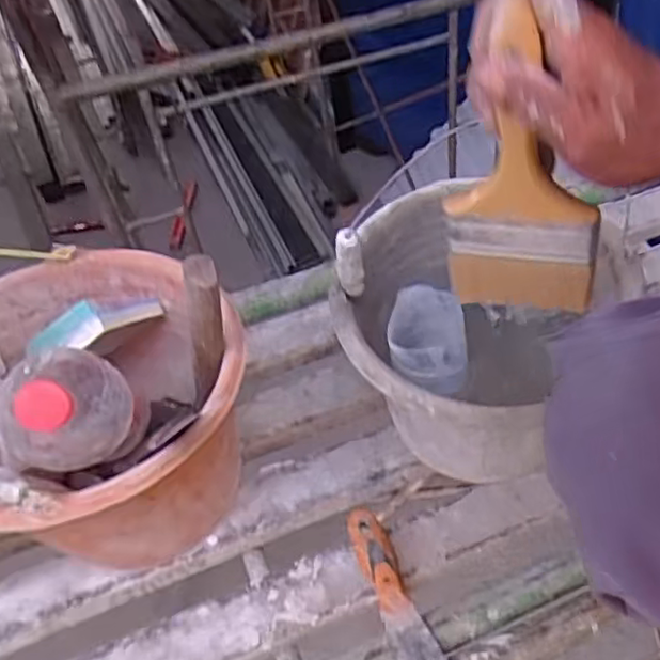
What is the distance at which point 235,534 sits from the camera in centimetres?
70.6

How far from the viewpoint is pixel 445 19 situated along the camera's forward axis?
1937 millimetres

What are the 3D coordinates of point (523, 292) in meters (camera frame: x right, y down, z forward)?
(0.135, -0.026, 0.486)

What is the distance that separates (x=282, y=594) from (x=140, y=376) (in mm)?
278

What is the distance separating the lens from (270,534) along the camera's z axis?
2.327 ft

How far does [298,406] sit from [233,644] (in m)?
0.26

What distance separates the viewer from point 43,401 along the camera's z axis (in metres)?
0.47

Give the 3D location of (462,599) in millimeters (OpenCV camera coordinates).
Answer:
(121, 247, 621)

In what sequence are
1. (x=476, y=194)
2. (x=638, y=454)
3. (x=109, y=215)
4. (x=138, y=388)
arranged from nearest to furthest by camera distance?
1. (x=638, y=454)
2. (x=476, y=194)
3. (x=138, y=388)
4. (x=109, y=215)

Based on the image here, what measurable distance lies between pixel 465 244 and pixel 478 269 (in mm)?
25

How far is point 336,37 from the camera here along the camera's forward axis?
1933mm

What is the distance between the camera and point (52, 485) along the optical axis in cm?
61.2

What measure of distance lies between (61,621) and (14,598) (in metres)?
0.05

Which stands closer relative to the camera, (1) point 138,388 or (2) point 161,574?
(2) point 161,574

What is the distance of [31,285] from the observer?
0.72 m

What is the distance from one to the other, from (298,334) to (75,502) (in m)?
0.39

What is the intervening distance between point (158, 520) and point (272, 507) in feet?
0.41

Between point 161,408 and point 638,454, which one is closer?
point 638,454

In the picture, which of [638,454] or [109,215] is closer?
[638,454]

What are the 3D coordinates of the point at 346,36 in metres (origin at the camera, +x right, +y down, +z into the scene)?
(0.056, -0.745, 1.937)

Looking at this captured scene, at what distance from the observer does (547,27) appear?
35.8cm

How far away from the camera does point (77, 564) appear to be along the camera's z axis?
71.0 centimetres

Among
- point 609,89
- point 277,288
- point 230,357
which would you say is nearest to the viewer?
point 609,89
